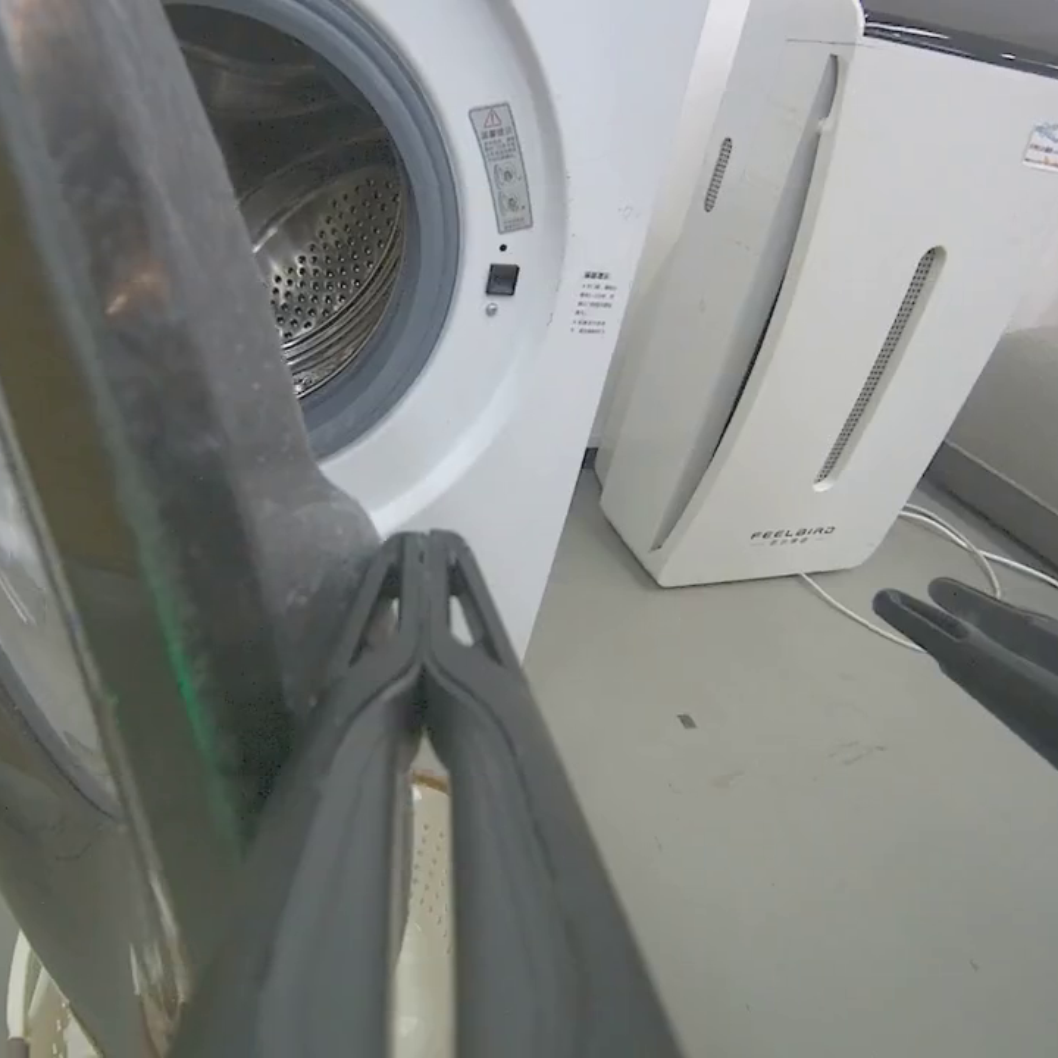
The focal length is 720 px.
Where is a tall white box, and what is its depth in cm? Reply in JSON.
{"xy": [828, 293], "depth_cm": 75.8}
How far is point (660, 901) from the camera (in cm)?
65.1
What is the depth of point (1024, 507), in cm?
120.8
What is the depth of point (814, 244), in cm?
72.4
